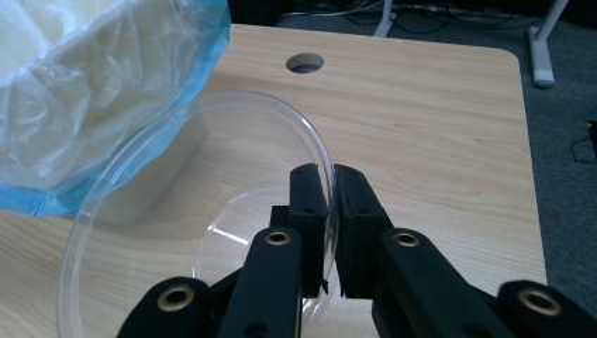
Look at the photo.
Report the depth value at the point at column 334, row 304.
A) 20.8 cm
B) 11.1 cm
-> A
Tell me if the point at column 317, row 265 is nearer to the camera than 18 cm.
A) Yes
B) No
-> A
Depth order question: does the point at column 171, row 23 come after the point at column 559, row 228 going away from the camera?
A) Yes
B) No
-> B
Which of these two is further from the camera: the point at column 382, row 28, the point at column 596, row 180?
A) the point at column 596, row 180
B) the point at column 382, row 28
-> B
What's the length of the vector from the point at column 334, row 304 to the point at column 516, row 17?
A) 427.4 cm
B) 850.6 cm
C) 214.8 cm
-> C
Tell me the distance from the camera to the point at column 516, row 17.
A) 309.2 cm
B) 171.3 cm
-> B
